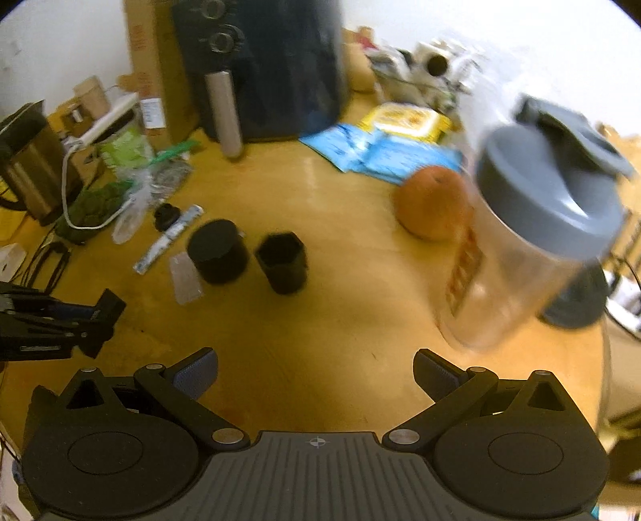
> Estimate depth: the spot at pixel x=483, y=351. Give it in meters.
approximately 0.224 m
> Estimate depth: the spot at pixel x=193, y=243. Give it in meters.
approximately 0.289 m
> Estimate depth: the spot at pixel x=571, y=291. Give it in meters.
approximately 0.232 m
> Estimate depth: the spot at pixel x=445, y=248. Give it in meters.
approximately 0.302 m
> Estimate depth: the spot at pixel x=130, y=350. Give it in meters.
approximately 0.271 m
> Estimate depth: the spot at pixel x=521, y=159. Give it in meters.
approximately 0.105 m
